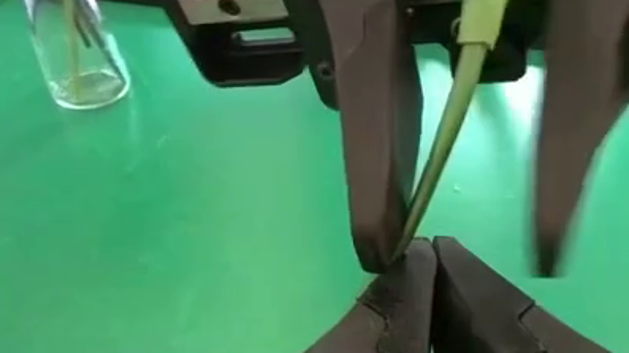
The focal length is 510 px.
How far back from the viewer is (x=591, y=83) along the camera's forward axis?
0.292 ft

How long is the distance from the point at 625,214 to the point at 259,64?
1.043ft

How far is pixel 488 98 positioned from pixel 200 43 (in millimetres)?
347

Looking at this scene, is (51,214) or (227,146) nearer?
(51,214)

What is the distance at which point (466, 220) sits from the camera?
1.157 feet

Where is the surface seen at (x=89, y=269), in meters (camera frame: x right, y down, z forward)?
(-0.134, 0.056, 0.330)

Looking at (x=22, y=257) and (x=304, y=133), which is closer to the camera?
(x=22, y=257)

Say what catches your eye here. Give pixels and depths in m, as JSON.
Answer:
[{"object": "thin green stem", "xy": [471, 32], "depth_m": 0.097}]

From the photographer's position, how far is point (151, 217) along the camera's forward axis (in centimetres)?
35.6

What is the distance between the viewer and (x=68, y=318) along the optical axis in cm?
30.8

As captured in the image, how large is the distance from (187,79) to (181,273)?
19.5cm

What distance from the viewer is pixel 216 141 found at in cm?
40.6

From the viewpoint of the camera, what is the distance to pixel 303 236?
13.55 inches

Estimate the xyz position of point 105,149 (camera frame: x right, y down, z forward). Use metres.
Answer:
(-0.151, -0.020, 0.399)

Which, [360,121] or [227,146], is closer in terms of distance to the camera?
[360,121]

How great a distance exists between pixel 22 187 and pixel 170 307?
0.147 meters

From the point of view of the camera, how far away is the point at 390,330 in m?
0.065

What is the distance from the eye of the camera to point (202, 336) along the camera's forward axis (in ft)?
0.981
